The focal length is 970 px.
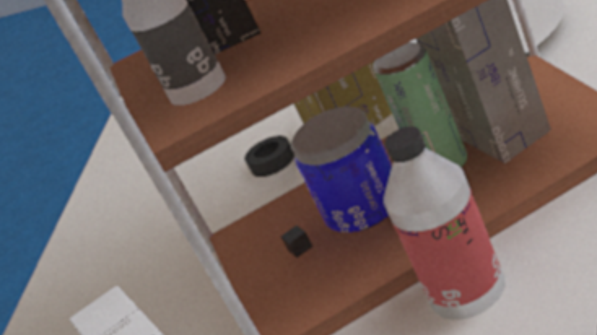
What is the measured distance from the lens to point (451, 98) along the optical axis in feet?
3.119

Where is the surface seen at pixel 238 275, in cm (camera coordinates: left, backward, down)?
(5.6, -96.2, 10.3)

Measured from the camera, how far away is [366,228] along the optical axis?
931 mm

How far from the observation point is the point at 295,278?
91.9 centimetres

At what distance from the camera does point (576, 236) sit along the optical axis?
2.707 ft

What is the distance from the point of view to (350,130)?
2.940 feet

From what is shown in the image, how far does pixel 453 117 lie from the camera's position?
0.977 meters

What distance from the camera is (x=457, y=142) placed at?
0.937 meters

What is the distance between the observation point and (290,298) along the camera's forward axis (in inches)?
35.34

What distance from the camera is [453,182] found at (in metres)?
0.753
